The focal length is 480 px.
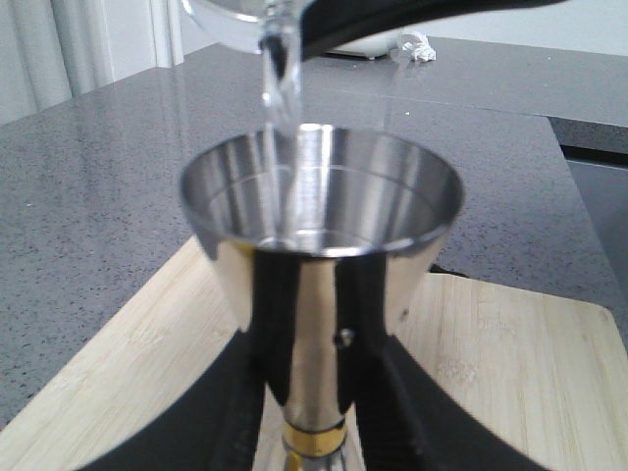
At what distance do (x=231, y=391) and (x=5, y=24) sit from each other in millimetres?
606

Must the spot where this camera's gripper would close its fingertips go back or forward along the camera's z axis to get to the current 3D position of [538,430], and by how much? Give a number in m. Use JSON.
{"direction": "forward", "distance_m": 0.107}

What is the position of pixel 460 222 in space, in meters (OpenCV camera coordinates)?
(0.128, 0.006, 0.425)

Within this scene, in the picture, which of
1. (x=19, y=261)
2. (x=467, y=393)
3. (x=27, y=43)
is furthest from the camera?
(x=27, y=43)

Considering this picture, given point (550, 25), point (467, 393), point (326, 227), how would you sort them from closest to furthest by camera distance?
1. point (326, 227)
2. point (467, 393)
3. point (550, 25)

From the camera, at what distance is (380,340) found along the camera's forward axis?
85 mm

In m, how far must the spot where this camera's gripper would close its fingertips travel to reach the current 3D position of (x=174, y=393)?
0.141

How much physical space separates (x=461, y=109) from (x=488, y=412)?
0.564 meters

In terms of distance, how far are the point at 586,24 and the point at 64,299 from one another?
126.5cm

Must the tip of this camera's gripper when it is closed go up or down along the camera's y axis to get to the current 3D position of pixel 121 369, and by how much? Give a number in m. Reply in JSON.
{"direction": "down", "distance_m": 0.043}

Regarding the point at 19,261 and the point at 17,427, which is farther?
the point at 19,261

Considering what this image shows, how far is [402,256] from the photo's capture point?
0.219ft

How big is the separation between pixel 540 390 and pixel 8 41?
0.612m

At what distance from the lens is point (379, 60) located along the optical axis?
0.974 meters

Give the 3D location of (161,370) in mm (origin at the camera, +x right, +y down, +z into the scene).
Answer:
(-76, 77, 242)

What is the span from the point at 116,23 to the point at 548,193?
0.629m

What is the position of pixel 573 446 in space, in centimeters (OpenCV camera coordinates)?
(11.5, 10.3, 21.7)

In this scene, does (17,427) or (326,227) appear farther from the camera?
(17,427)

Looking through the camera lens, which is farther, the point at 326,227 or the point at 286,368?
the point at 326,227

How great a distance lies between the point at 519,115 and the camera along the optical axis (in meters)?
0.705

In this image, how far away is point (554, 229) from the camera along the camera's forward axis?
1.392 feet

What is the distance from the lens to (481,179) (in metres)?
0.507

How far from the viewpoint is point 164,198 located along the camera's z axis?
431 mm

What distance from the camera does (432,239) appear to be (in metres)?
0.069

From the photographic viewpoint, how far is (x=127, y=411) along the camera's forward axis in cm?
22.0

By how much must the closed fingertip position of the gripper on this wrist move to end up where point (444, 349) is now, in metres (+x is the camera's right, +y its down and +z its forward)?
(0.071, 0.040, 0.148)

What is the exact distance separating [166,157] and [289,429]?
440 mm
